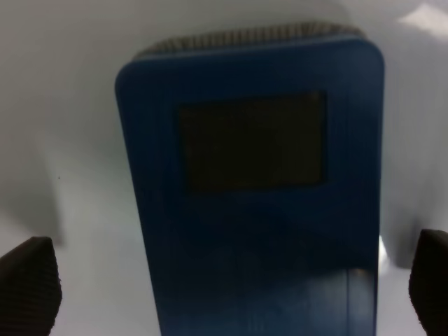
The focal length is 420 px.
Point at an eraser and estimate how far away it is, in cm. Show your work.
Position in the image: (252, 197)
Opposite edges: (132, 179), (380, 179)
Size in the image = 380 − 132 = 248 px
True size ≈ 5.4 cm
Depth = focal length × true size ÷ size in the image = 420 × 5.4 ÷ 248 = 9.1 cm
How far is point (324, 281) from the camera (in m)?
0.100
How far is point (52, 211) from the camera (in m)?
0.127
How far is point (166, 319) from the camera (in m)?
0.107
